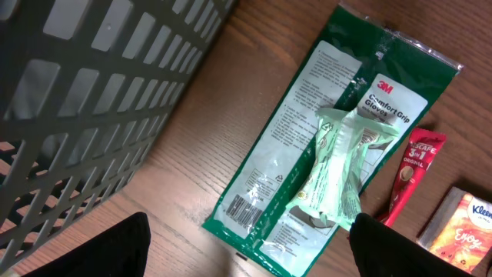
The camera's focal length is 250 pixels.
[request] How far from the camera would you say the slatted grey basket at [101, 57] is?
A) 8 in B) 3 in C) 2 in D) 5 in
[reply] D) 5 in
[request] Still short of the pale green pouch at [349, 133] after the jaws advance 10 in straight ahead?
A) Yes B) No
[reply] B) No
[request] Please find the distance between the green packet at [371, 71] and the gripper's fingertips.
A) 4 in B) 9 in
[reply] B) 9 in
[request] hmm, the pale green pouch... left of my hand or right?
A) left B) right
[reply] B) right
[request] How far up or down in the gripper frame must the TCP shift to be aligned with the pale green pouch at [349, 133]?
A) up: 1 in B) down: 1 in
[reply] B) down: 1 in
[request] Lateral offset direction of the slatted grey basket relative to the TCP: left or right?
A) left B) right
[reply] A) left
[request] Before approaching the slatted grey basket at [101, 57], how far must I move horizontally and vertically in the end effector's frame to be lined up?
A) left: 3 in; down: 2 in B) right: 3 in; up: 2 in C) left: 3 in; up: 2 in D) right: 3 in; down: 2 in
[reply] C) left: 3 in; up: 2 in
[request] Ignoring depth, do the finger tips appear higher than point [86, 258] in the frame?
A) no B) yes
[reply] B) yes
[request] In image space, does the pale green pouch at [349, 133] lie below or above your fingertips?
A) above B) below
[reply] A) above
